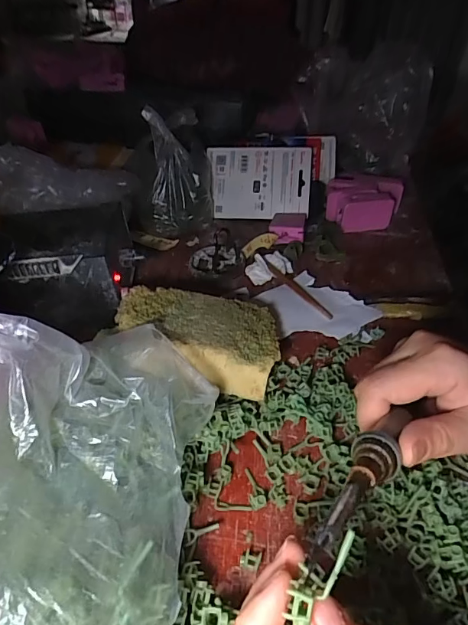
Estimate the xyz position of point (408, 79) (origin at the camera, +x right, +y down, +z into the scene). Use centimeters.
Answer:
(29.5, -39.3, 72.0)

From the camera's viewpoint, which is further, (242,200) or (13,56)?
(13,56)

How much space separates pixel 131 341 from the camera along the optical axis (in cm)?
31.8

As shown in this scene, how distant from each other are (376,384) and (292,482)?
124mm

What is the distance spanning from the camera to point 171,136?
54.1 centimetres

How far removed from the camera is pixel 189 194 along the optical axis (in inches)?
22.99

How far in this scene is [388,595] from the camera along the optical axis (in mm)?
258

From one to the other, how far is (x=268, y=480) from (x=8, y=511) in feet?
0.593

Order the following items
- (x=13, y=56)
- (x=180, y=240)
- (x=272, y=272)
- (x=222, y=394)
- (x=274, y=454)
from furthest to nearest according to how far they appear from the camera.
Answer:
(x=13, y=56) → (x=180, y=240) → (x=272, y=272) → (x=222, y=394) → (x=274, y=454)

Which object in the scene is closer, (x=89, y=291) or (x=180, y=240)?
(x=89, y=291)

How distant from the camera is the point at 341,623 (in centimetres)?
16.0

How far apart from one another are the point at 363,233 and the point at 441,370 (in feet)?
1.367

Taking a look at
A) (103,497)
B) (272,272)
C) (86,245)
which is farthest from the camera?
(272,272)

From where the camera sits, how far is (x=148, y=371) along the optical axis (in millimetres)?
294

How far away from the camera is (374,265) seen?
1.853 feet

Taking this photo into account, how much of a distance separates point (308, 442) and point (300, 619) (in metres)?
0.193

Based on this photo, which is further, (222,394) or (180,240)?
(180,240)

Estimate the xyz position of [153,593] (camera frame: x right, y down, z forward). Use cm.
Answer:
(-4.0, 14.0, 21.3)

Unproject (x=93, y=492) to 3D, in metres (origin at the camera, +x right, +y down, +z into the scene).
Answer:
(-0.079, 0.101, 0.240)

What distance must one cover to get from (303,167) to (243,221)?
0.121m

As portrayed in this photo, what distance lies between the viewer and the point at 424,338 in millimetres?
260

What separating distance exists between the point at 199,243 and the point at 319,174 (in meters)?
0.232

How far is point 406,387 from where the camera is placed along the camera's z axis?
23.9 cm
